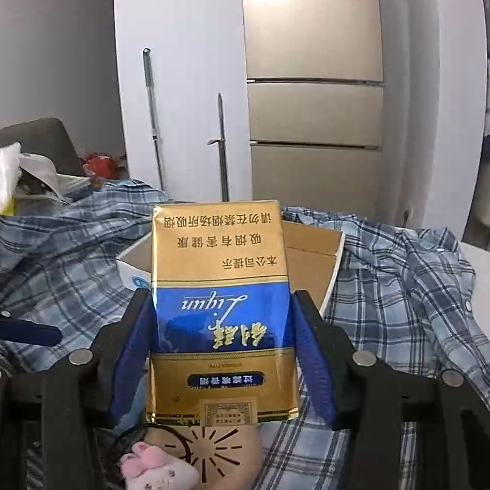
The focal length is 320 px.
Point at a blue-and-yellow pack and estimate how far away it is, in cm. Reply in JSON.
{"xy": [223, 365], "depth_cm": 9.9}
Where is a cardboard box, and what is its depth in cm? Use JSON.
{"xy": [312, 248], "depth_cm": 43.5}
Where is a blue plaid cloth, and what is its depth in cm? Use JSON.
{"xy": [401, 295], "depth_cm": 31.2}
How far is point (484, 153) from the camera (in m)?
1.02
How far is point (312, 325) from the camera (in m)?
0.09
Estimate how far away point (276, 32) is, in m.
1.02
